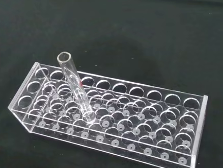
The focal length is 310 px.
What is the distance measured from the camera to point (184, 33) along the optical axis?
542mm

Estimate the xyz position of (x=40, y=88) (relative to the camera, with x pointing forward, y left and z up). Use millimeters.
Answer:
(459, 104, -6)

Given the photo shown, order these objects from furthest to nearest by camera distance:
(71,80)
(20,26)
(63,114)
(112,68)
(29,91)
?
(20,26) → (112,68) → (63,114) → (29,91) → (71,80)

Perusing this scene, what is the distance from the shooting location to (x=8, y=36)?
607 millimetres

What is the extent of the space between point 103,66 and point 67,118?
0.361ft

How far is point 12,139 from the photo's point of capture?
1.569 feet

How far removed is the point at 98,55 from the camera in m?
0.545

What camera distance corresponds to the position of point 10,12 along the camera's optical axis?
0.646 metres

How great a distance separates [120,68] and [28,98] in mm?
160

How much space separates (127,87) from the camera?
42.3 cm

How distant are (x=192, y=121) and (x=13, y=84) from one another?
305 mm

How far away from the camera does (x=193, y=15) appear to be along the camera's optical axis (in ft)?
1.846

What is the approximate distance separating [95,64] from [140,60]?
0.257 feet

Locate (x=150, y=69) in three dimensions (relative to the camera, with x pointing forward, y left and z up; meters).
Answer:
(0.511, -0.064, 0.024)

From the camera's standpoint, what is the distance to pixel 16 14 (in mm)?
639

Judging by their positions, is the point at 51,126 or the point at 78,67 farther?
the point at 78,67

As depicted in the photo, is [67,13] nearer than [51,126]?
No
